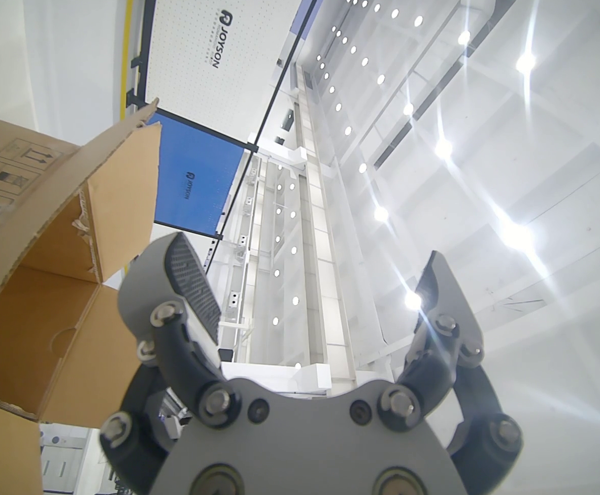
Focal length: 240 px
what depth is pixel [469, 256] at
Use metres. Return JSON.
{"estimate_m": 3.792}
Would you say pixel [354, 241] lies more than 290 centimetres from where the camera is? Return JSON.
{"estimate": true}
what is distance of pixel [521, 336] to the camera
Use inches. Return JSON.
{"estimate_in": 116.2}
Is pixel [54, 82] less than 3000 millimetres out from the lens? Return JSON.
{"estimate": true}
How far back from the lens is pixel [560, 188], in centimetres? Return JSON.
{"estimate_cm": 273.0}
